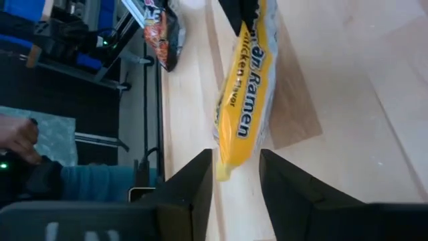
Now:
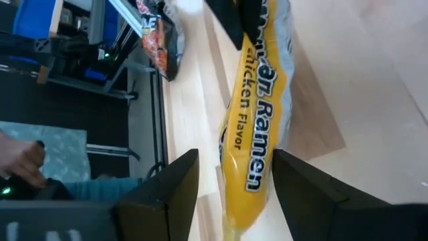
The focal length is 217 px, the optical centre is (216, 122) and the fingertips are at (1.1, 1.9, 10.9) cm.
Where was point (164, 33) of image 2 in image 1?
[166, 26]
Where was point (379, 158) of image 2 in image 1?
[348, 143]
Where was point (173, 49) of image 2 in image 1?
[174, 42]
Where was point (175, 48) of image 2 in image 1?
[176, 41]
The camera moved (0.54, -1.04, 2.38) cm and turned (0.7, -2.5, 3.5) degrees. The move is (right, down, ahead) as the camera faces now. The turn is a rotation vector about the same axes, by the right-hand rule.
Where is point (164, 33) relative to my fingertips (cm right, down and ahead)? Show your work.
Same point in image 1: (166, 26)
Lens distortion: small
With the camera's turn undone = (166, 26) rotated by (-0.7, 2.5, -3.5) degrees = (171, 33)
Disparity in x = 171 - 164 = 7 px, too small to triangulate
Estimated depth ~ 31.2 cm
Right of the camera = (x - centre x) * depth / focal length = (164 - 216) * 31.2 / 217 = -7.5 cm
Down from the camera = (y - centre y) * depth / focal length = (33 - 122) * 31.2 / 217 = -12.8 cm
Offset = (right, down, depth) - fingertips = (-7.5, -12.8, 31.2) - (1.1, 1.9, 10.9) = (-8.6, -14.7, 20.3) cm
Between the fingers? no
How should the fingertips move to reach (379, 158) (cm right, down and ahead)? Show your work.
Same point in image 1: (348, 143)
Lens distortion: small
With the camera's turn undone = (348, 143) rotated by (-0.7, 2.5, -3.5) degrees = (363, 138)
Disparity in y = 138 - 158 = -20 px
Pixels from centre = 138 - 122 = 16 px
Depth = (focal length * move down - pixels from centre * move ahead) / disparity = (217 * (-1.04) - 16 * 2.38) / (-20) = (-225.68 - 38.08) / (-20) = -263.76 / (-20) = 13.2 cm
Right of the camera ~ 10.1 cm
Down from the camera ~ 2.2 cm
Offset = (right, down, depth) - fingertips = (10.1, 2.2, 13.2) - (1.1, 1.9, 10.9) = (9.0, 0.3, 2.3) cm
Between the fingers? no
